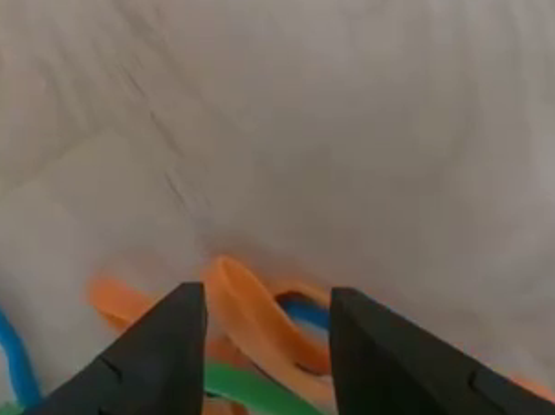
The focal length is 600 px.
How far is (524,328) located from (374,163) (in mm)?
51

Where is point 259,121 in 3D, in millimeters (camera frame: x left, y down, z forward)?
(4, -16, 114)

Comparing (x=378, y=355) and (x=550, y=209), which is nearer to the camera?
(x=378, y=355)

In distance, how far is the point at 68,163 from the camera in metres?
0.112

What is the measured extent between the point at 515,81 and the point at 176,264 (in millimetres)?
74

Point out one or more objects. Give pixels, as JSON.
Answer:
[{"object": "tangled rubber bands", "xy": [242, 353]}]

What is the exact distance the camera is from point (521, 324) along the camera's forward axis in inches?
5.25

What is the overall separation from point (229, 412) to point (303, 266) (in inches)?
1.39

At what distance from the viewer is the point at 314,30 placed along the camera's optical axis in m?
0.110

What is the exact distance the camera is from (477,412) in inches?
2.57

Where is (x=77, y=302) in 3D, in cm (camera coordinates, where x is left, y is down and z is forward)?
(4.2, 2.0, 12.2)

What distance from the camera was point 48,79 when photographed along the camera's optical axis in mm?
107

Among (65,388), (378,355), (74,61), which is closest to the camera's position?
(65,388)

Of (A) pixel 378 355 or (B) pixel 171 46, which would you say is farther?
(B) pixel 171 46

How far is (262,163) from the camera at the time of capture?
0.117 meters

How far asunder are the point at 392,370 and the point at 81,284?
0.227 feet

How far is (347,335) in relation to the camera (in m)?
0.097

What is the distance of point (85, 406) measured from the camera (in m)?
0.060
